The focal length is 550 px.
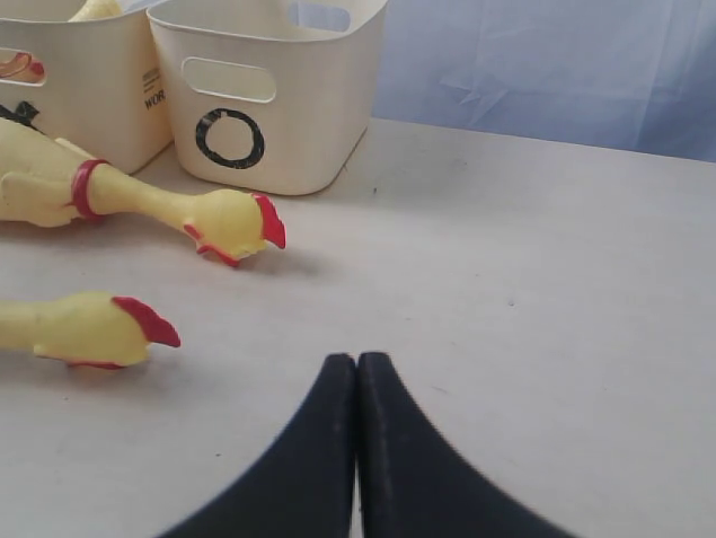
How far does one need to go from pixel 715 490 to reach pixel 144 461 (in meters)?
0.303

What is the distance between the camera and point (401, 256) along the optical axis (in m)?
0.451

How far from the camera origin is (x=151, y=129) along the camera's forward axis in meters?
0.525

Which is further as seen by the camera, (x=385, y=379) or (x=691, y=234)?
(x=691, y=234)

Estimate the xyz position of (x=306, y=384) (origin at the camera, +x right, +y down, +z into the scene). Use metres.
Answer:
(-0.032, 0.070, 0.343)

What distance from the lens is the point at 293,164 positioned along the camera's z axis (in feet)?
1.593

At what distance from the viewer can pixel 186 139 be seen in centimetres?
49.8

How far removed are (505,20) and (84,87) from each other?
50.8cm

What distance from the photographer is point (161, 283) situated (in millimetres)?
406

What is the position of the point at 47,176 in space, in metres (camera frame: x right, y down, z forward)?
(-0.230, -0.069, 0.413)

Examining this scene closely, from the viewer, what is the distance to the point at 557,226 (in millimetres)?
504

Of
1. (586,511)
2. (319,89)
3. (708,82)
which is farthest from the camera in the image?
(708,82)

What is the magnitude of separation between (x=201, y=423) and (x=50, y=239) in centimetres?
22.4

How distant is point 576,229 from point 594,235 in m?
0.016

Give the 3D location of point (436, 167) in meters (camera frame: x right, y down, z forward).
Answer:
(0.083, -0.107, 0.581)

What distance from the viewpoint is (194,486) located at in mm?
289

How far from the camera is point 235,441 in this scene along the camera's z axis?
31.0cm

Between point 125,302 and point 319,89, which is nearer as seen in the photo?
point 125,302

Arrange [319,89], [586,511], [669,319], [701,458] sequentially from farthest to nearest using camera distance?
[319,89], [669,319], [701,458], [586,511]

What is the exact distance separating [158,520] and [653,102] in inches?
28.71

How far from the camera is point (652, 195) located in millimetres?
561

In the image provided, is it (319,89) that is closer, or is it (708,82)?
(319,89)

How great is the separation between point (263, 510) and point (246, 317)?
32.6 centimetres
